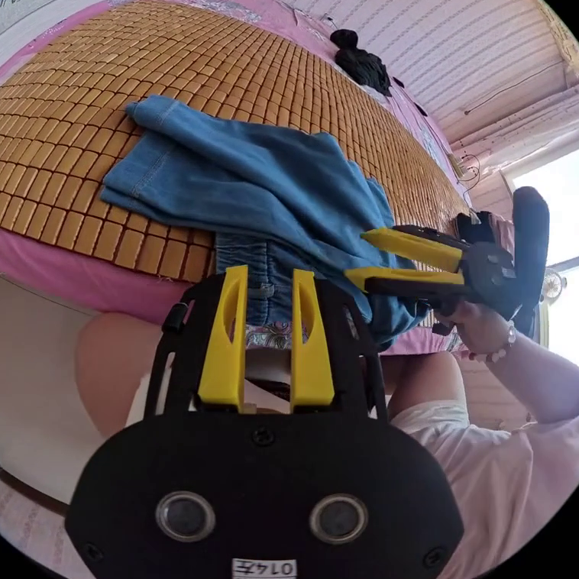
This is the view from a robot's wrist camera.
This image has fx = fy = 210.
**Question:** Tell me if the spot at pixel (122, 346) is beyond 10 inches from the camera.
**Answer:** No.

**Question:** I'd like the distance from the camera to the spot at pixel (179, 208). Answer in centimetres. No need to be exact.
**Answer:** 20 centimetres.

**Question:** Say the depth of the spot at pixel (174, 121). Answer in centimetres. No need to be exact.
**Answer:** 18 centimetres.

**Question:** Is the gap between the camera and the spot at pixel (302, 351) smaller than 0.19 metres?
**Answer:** Yes.

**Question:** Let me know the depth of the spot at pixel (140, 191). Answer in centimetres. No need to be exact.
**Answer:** 18 centimetres.

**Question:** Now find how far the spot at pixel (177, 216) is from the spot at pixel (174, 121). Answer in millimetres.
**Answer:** 125 millimetres.

